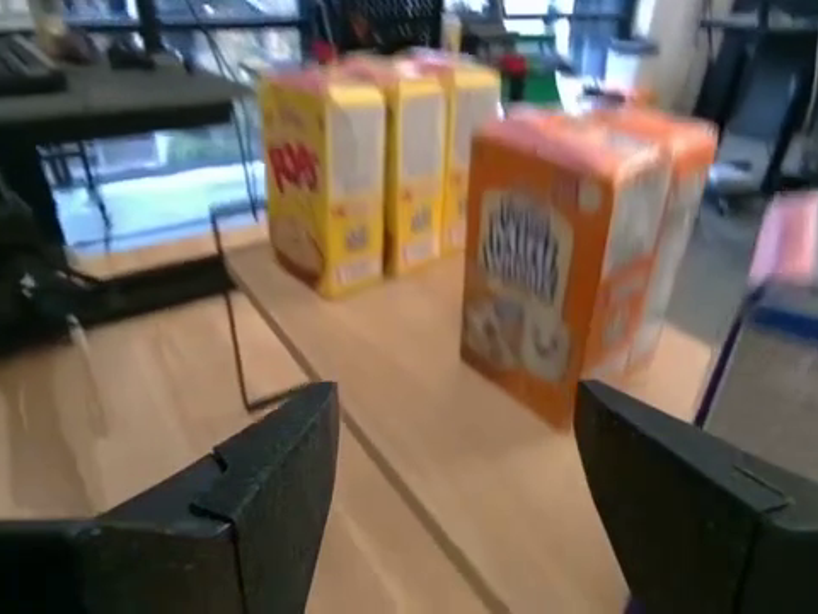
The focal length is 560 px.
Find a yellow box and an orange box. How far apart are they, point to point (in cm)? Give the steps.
Yellow box: at (322, 110), depth ≈ 28.9 cm
Orange box: at (568, 181), depth ≈ 19.9 cm
Gap across the image ≈ 11.8 cm
Depth gap = 28.9 - 19.9 = 9.0 cm
Total distance = √(gap across the image² + depth gap²) = √(11.8² + 9.0²) = 14.8 cm
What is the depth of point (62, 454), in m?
0.424
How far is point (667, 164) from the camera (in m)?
0.210
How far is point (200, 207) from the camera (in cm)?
293.4
